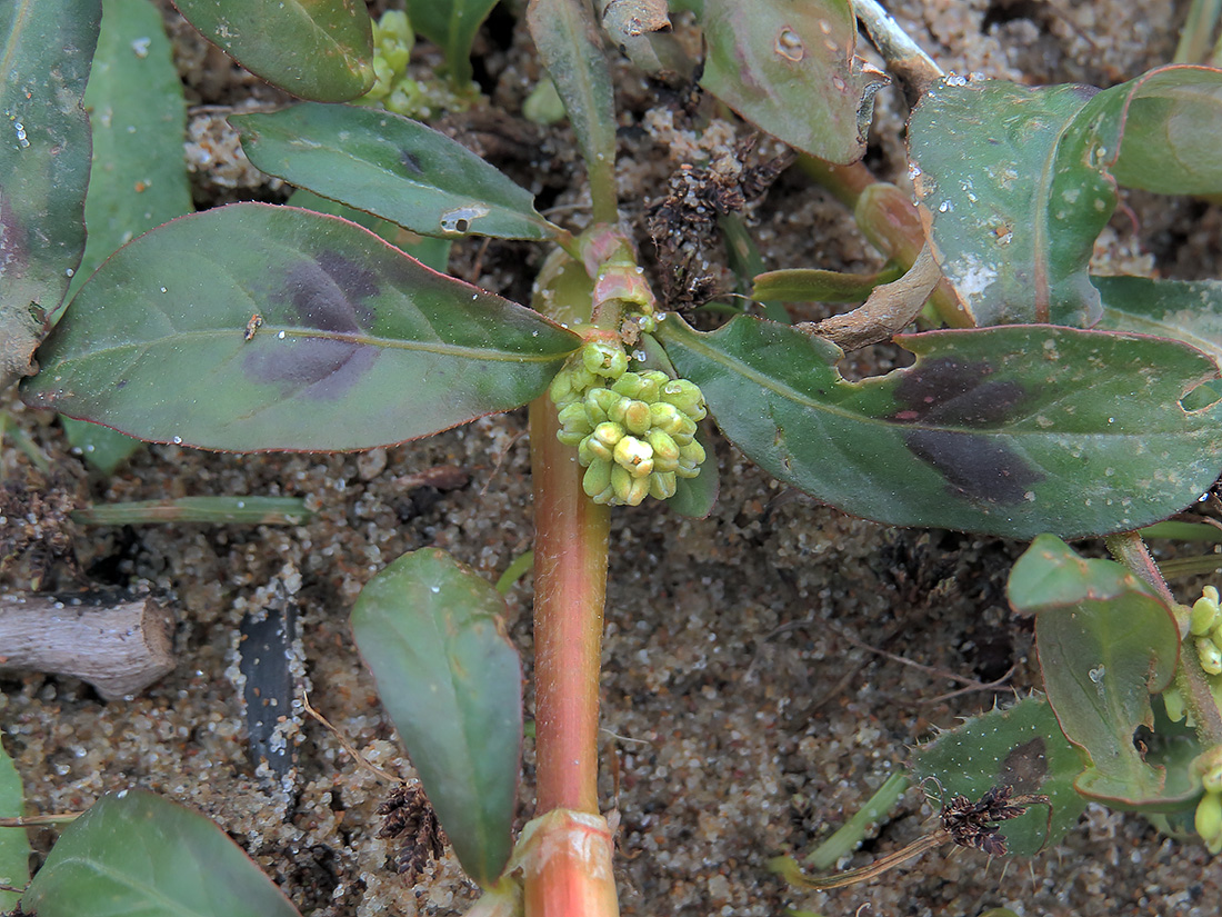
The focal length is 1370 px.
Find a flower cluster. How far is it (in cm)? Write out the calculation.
Position in the image: (627, 426)
Opposite edges: (572, 356), (674, 487)
Apparent size = sqrt((674 - 572)**2 + (487 - 356)**2) = 166 px
Physical size ~ 1.1 cm
Distance = focal length * physical size / apparent size = 1370 * 1.1 / 166 = 9.1 cm
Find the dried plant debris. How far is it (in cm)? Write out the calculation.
Position in the image: (272, 688)
Opposite edges: (278, 581), (288, 796)
Apparent size = sqrt((288 - 278)**2 + (796 - 581)**2) = 215 px
Physical size ~ 1.8 cm
Distance = focal length * physical size / apparent size = 1370 * 1.8 / 215 = 11.5 cm
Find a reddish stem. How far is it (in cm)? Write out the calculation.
Position in the image: (567, 620)
Opposite edges: (546, 396), (571, 807)
Apparent size = sqrt((571 - 546)**2 + (807 - 396)**2) = 412 px
Physical size ~ 3.0 cm
Distance = focal length * physical size / apparent size = 1370 * 3.0 / 412 = 10.0 cm
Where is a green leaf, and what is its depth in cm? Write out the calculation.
Position in the image: (303, 346)
Opposite edges: (53, 331), (572, 346)
Apparent size = sqrt((572 - 53)**2 + (346 - 331)**2) = 519 px
Physical size ~ 3.6 cm
Distance = focal length * physical size / apparent size = 1370 * 3.6 / 519 = 9.5 cm
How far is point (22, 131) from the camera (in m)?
0.10
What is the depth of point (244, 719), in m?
0.11
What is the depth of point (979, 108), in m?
0.10
